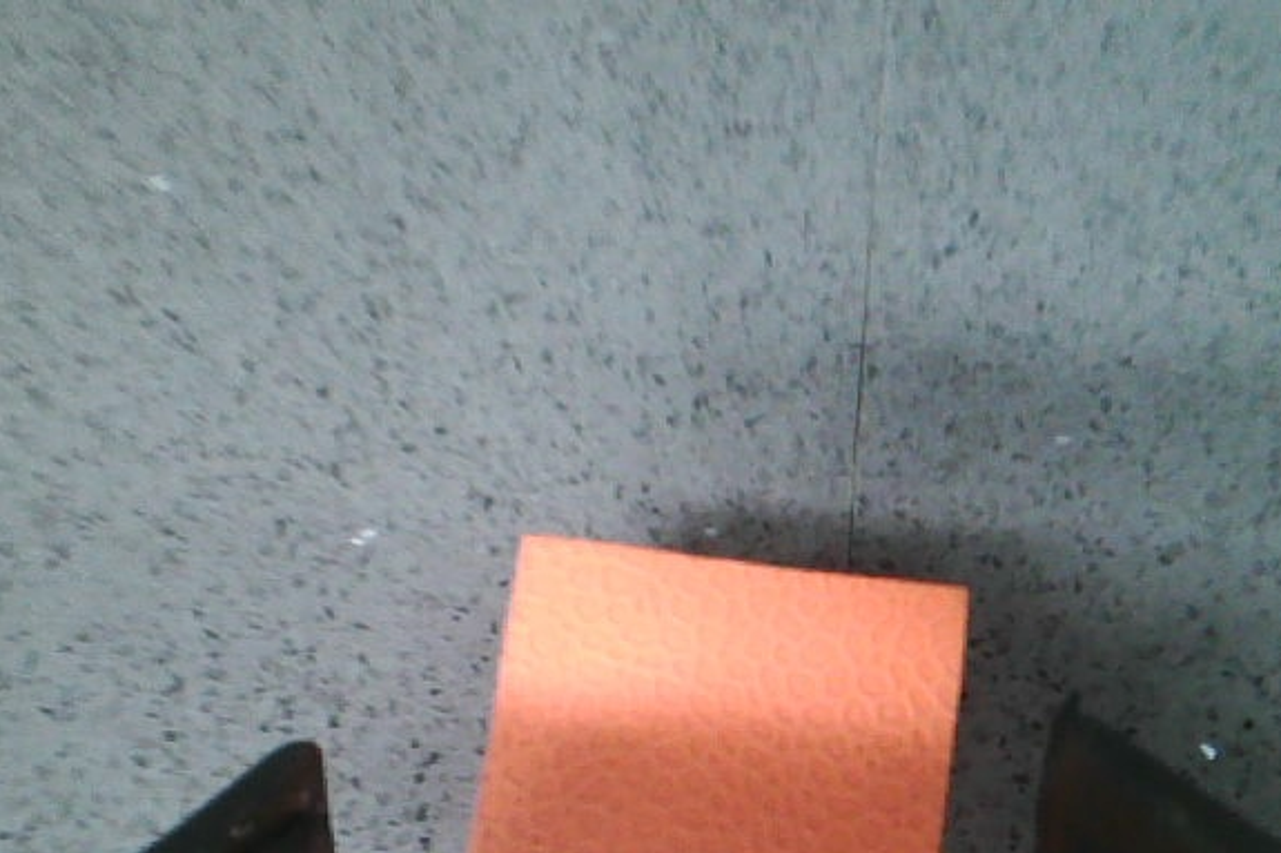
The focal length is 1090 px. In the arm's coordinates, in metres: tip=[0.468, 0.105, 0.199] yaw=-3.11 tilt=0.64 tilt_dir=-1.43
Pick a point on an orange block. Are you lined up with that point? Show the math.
Orange block: pixel (705, 847)
Where the gripper would land if it went straight down: (709, 810)
Offset right in the image: about 0.000 m
Offset up in the image: about -0.005 m
Image right, in the arm's axes = (cos(yaw), sin(yaw)) = (cos(-3.11), sin(-3.11)) = (-1.000, -0.032)
Image up, in the arm's axes = (-sin(yaw), cos(yaw)) = (0.032, -1.000)
Move = offset right * image right + offset up * image up = 0.000 * (-1.000, -0.032) + (-0.005) * (0.032, -1.000) = (0.000, 0.005) m
New position = tip + move = (0.468, 0.105) + (0.000, 0.005) = (0.468, 0.110) m
Length of the move = sqrt(0.000^2 + 0.005^2) = 0.005 m
Lined up (within 0.02 m)? 0.005 < 0.02, so yes
